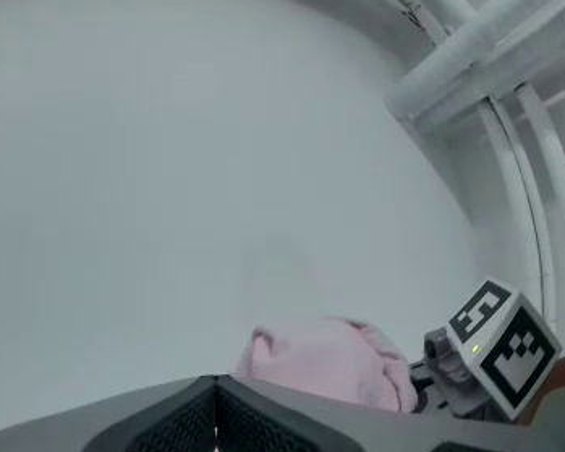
From where the picture was taken, the surface at (327, 132) is about 83.5 centimetres away.
The distance between the camera and the surface at (57, 376) comes out to 30.2 centimetres.
The surface at (172, 201) sits 52.8 centimetres from the camera.
As for the surface at (0, 213) and the surface at (201, 104), the farther away is the surface at (201, 104).
Of the surface at (68, 324) and the surface at (258, 281), the lower depth value goes to the surface at (68, 324).
Measured in 3D, the distance from the surface at (172, 201) to the surface at (258, 281) is 27.8 centimetres.
The segment joining the surface at (327, 132) and the surface at (201, 104) has a length of 42.1 centimetres.
The 3D distance between the surface at (57, 376) and the surface at (68, 324) comes to 12.0 centimetres.
